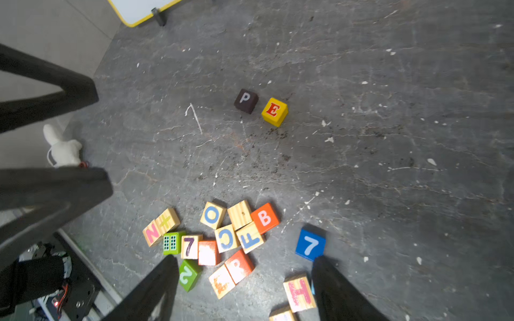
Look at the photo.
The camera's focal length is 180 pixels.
As the wrist camera sees it, which direction, left or right, takes the gripper away from contact with the blue cube at pixel (309, 246)?

left

From the wrist camera's view, if the gripper slides left, is it moving away from or toward the blue cube at pixel (309, 246)?

away from

